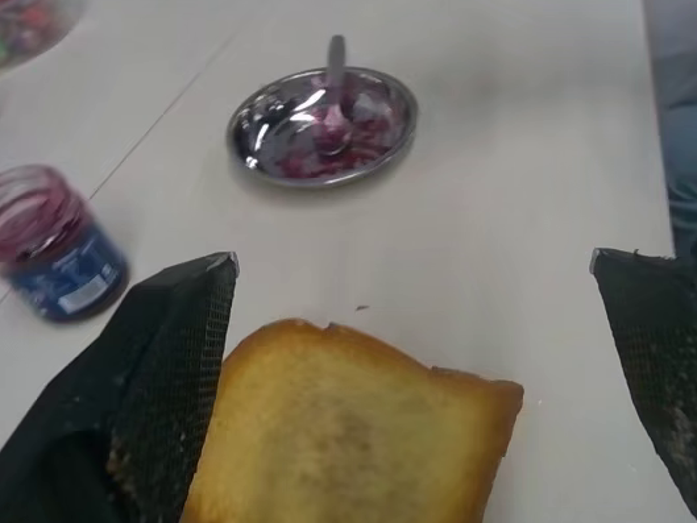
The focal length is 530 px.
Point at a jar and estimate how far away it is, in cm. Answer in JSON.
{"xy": [27, 225], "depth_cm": 26.2}
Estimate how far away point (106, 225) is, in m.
0.36
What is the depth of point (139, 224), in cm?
36.1
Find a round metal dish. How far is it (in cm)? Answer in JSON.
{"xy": [273, 131], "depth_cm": 40.0}
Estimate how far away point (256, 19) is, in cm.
56.2
